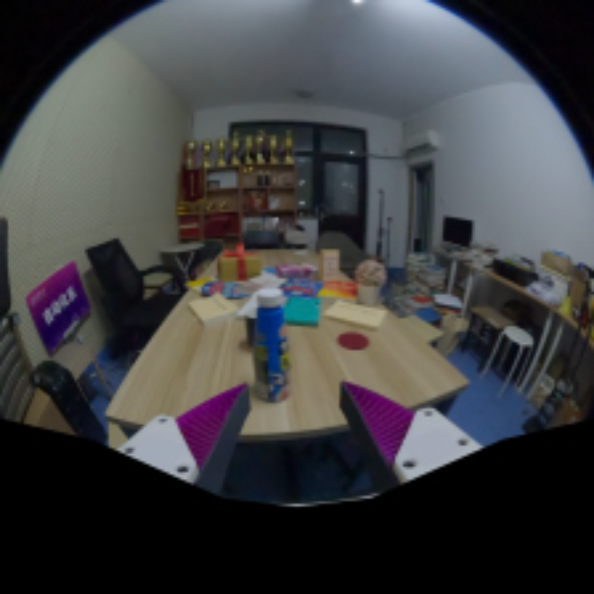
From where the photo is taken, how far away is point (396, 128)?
3.067 meters

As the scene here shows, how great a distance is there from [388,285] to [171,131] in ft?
13.085

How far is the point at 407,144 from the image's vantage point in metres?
2.935

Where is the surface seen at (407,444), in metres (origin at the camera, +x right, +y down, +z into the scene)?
(0.044, 0.060, 0.071)

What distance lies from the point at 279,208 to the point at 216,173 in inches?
46.39

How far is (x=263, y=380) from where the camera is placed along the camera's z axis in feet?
1.303

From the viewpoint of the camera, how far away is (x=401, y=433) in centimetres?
8.2

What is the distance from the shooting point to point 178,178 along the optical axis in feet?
9.464

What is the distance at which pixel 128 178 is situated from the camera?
1.584 metres

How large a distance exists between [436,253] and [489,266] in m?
1.170

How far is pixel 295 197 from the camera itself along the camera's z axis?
10.851 ft

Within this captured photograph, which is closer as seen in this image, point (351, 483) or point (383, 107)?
point (351, 483)

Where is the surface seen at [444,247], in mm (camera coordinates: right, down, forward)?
(1918, -629, 2567)

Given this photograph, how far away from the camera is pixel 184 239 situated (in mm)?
3291

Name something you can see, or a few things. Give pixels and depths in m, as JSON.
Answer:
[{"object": "long wooden table", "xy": [314, 361], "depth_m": 0.546}]

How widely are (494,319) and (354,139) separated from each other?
3.410m

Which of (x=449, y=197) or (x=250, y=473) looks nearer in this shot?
(x=250, y=473)

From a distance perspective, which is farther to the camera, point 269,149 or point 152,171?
point 269,149
